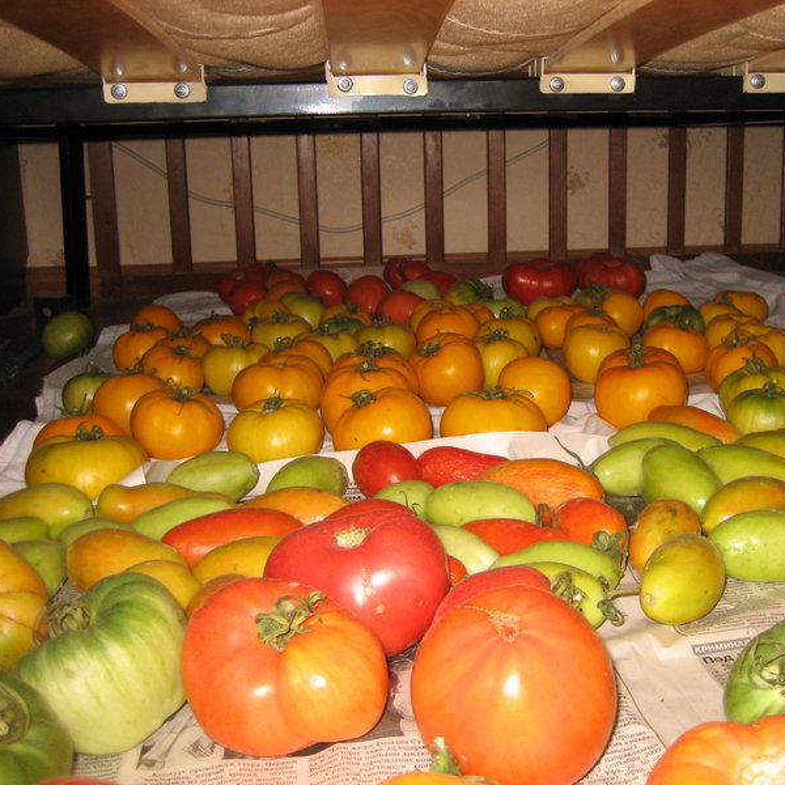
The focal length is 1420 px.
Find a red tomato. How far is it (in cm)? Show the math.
Pixel: (280, 667)
Opposite edges: (183, 646), (385, 694)
Size in pixels = sqrt((385 - 183)^2 + (694 - 646)^2) = 208 px
True size: about 9.5 cm
Depth = focal length * true size / size in pixels = 1420 * 9.5 / 208 = 64.9 cm
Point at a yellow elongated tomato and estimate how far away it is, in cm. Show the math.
Pixel: (84, 461)
Opposite edges: (25, 466), (147, 454)
Size in pixels = sqrt((147 - 25)^2 + (466 - 454)^2) = 123 px
True size: about 8.3 cm
Depth = focal length * true size / size in pixels = 1420 * 8.3 / 123 = 95.8 cm
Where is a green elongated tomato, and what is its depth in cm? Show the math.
Pixel: (111, 662)
Opposite edges: (80, 751), (143, 575)
Size in pixels = sqrt((143 - 80)^2 + (751 - 575)^2) = 187 px
True size: about 8.9 cm
Depth = focal length * true size / size in pixels = 1420 * 8.9 / 187 = 67.6 cm
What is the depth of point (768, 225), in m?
2.226
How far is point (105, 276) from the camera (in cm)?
198.0
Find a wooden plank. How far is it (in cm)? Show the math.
Pixel: (104, 211)
Opposite edges: (98, 141), (109, 279)
Size in pixels = sqrt((109 - 98)^2 + (279 - 141)^2) = 138 px
True size: about 19.1 cm
Depth = focal length * true size / size in pixels = 1420 * 19.1 / 138 = 196.5 cm
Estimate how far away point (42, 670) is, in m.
0.658
